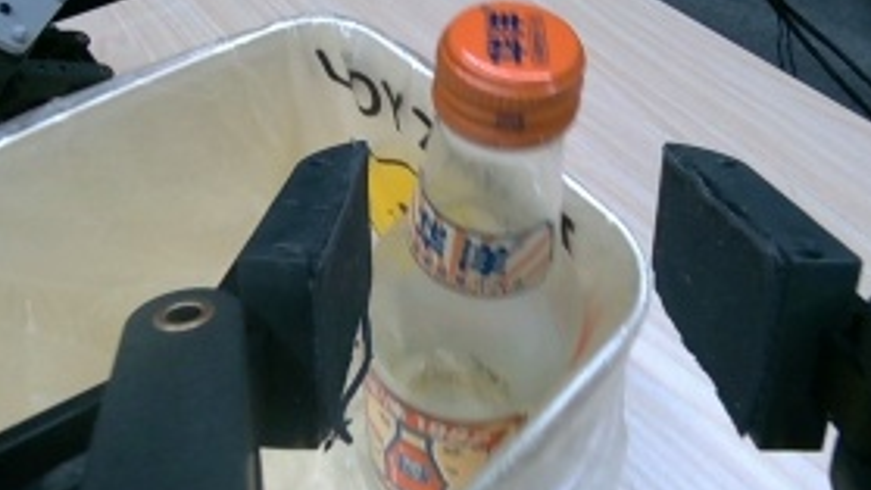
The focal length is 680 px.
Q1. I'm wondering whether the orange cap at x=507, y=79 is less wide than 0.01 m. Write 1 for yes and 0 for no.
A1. 0

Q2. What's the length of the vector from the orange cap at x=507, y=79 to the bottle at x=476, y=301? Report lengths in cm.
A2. 6.0 cm

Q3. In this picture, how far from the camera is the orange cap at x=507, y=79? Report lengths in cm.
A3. 11.8 cm

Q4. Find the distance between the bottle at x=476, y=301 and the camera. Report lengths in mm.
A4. 155 mm

